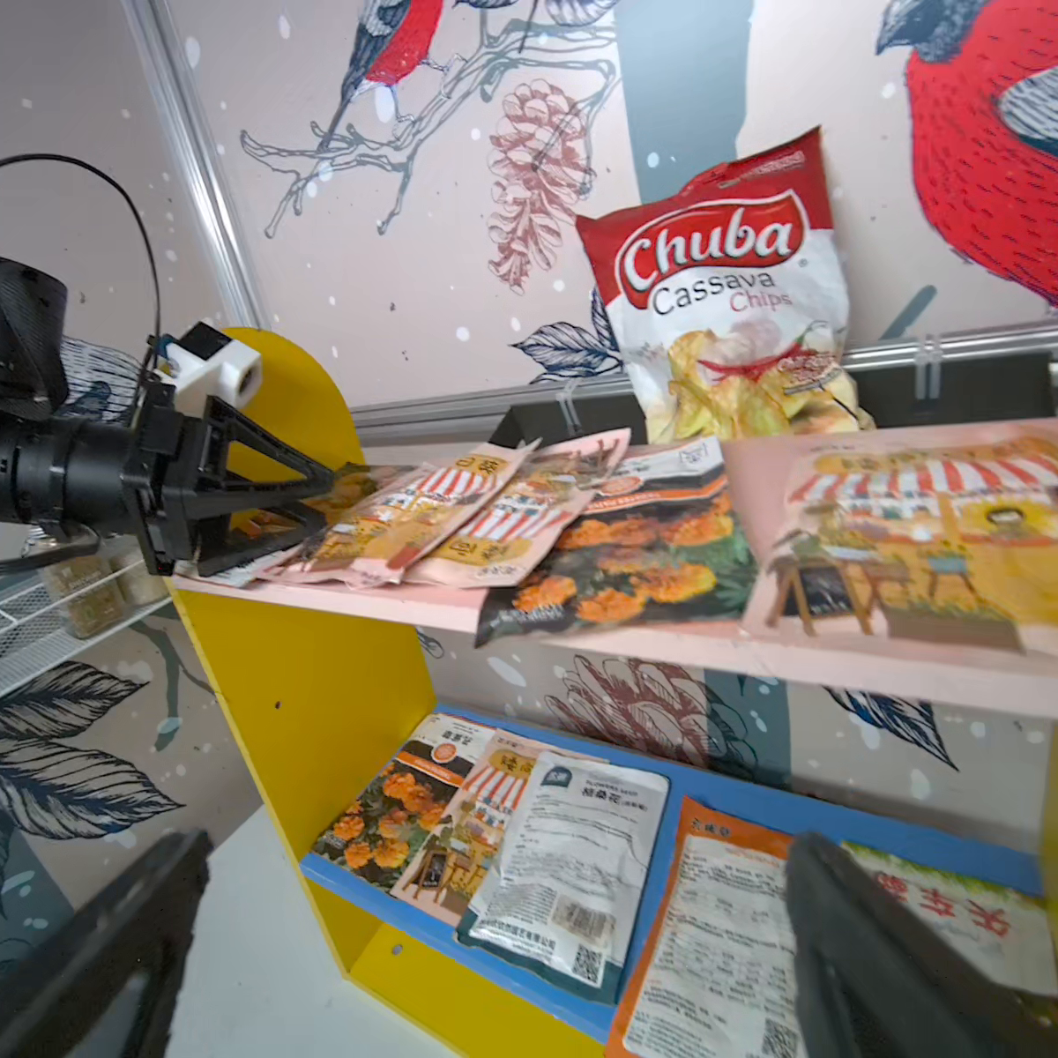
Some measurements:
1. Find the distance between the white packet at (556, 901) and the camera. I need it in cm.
approximately 40.4 cm
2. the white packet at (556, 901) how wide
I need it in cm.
approximately 10.3 cm
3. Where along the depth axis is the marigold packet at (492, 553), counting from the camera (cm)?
approximately 29.4 cm
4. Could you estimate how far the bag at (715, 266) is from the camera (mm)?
approximately 425 mm
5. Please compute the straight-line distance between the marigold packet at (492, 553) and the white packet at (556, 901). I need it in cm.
approximately 25.5 cm
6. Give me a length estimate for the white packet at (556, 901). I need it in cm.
approximately 16.1 cm
